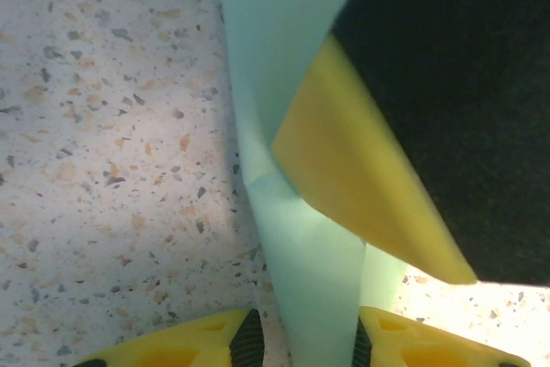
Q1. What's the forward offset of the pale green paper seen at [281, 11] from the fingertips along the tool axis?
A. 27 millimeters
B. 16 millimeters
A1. A.

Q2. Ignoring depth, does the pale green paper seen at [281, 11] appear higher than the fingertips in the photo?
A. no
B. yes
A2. B.

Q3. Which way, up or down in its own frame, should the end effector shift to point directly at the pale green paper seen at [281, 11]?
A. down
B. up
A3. B.

